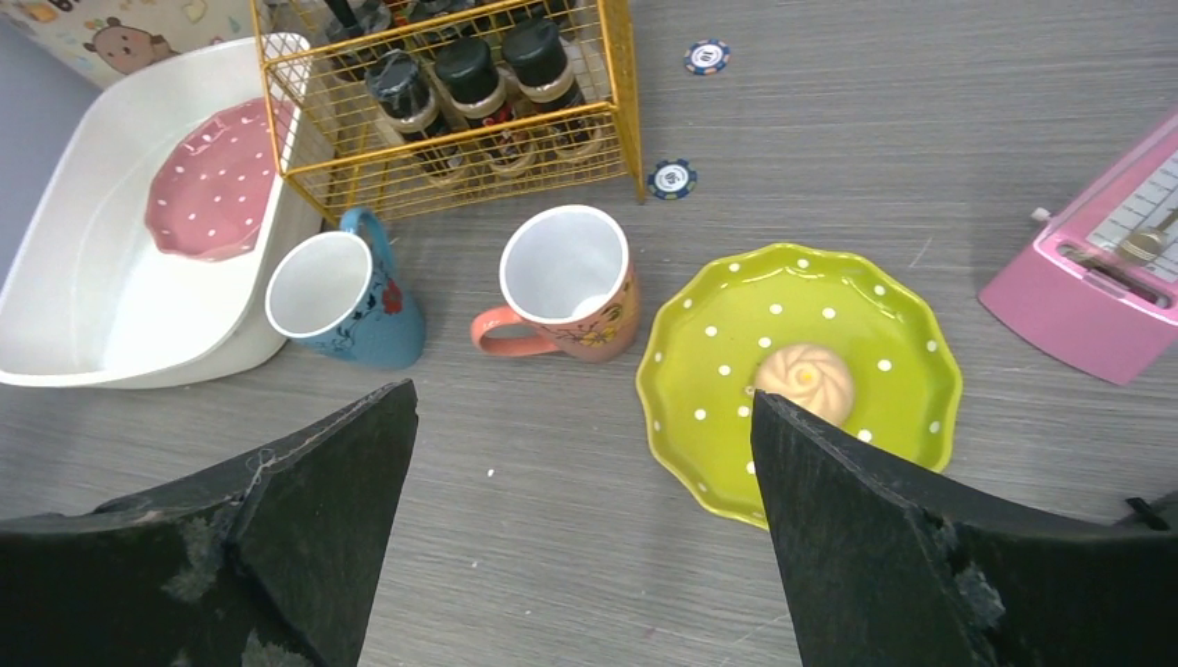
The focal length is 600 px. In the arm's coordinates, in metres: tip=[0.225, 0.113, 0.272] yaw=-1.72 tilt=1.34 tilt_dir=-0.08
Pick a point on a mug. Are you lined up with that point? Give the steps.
Mug: at (332, 277)
Spot straight below the gripper: (700, 536)
Gap right in the image ≈ -0.244 m
Gap up in the image ≈ 0.179 m
Image right, in the arm's axes = (cos(yaw), sin(yaw)) = (cos(-1.72), sin(-1.72)) = (-0.149, -0.989)
Image up, in the arm's axes = (-sin(yaw), cos(yaw)) = (0.989, -0.149)
Move = gap right × image right + gap up × image up = -0.244 × (-0.149, -0.989) + 0.179 × (0.989, -0.149) = (0.213, 0.215) m
Goal = tip + move = (0.225, 0.113) + (0.213, 0.215) = (0.438, 0.328) m
Length of the move = √(0.213² + 0.215²) = 0.303 m
Lined up (within 0.02 m)? 0.303 ≥ 0.02, so no
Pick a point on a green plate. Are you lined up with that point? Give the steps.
Green plate: at (774, 298)
Spot straight below the gripper: (700, 536)
Gap right in the image ≈ 0.064 m
Gap up in the image ≈ 0.156 m
Image right, in the arm's axes = (cos(yaw), sin(yaw)) = (cos(-1.72), sin(-1.72)) = (-0.149, -0.989)
Image up, in the arm's axes = (-sin(yaw), cos(yaw)) = (0.989, -0.149)
Move = gap right × image right + gap up × image up = 0.064 × (-0.149, -0.989) + 0.156 × (0.989, -0.149) = (0.145, -0.087) m
Goal = tip + move = (0.225, 0.113) + (0.145, -0.087) = (0.370, 0.026) m
Length of the move = √(0.145² + (-0.087)²) = 0.169 m
Lined up (within 0.02 m)? 0.169 ≥ 0.02, so no
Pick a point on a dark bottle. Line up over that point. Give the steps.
Dark bottle: at (464, 66)
Spot straight below the gripper: (700, 536)
Gap right in the image ≈ -0.119 m
Gap up in the image ≈ 0.287 m
Image right, in the arm's axes = (cos(yaw), sin(yaw)) = (cos(-1.72), sin(-1.72)) = (-0.149, -0.989)
Image up, in the arm's axes = (-sin(yaw), cos(yaw)) = (0.989, -0.149)
Move = gap right × image right + gap up × image up = -0.119 × (-0.149, -0.989) + 0.287 × (0.989, -0.149) = (0.302, 0.075) m
Goal = tip + move = (0.225, 0.113) + (0.302, 0.075) = (0.527, 0.188) m
Length of the move = √(0.302² + 0.075²) = 0.311 m
Lined up to begin with (within 0.02 m)? 0.311 ≥ 0.02, so no
